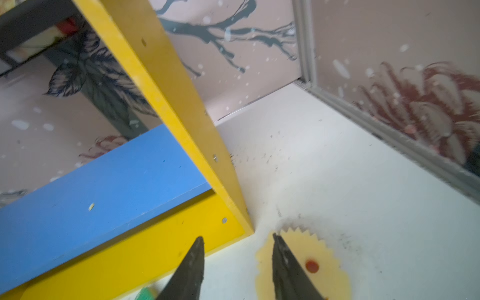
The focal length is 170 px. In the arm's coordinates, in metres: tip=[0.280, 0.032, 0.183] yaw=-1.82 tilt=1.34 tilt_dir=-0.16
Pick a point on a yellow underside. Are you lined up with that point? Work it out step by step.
Yellow underside: pixel (144, 254)
Where the gripper would land, going straight down: below the image
Gap right in the image ≈ -0.251 m
Gap up in the image ≈ 0.077 m
Image right, in the arm's axes = (cos(yaw), sin(yaw)) = (cos(-1.82), sin(-1.82)) = (-0.247, -0.969)
Image up, in the arm's axes = (-sin(yaw), cos(yaw)) = (0.969, -0.247)
Move = gap right × image right + gap up × image up = -0.251 × (-0.247, -0.969) + 0.077 × (0.969, -0.247) = (0.137, 0.224) m
New position = tip + move = (0.280, 0.032) + (0.137, 0.224) = (0.417, 0.256) m
Length of the move = √(0.137² + 0.224²) = 0.263 m
Lined up (within 0.02 m)? 0.263 ≥ 0.02, so no
